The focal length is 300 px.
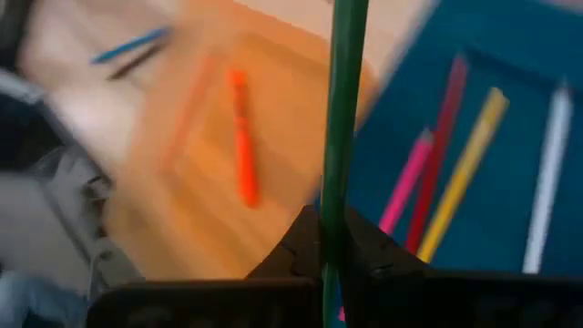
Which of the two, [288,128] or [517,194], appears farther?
[288,128]

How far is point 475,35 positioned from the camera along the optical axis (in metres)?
0.204

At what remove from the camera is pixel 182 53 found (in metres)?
0.343

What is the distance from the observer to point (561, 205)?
18.3 centimetres

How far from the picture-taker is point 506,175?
7.72 inches

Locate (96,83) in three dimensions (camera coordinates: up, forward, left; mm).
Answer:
(121, 429, 288)

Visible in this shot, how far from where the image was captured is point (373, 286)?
2.41 inches

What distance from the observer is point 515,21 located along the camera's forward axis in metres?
0.193

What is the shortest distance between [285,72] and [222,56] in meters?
0.082

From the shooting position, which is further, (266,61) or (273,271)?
(266,61)

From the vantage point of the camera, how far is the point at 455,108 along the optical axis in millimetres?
210

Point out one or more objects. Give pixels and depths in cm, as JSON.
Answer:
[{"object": "blue tray", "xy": [510, 82], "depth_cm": 19.5}, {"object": "green pencil", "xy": [342, 108], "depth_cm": 7.3}]

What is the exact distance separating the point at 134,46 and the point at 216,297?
43.8 centimetres

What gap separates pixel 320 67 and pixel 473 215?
168mm

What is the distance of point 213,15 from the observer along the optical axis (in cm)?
32.0

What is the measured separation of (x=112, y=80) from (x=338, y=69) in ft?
1.445

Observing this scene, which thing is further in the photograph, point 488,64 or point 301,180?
point 301,180

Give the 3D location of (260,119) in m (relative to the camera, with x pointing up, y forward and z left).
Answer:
(0.045, 0.292, 0.031)
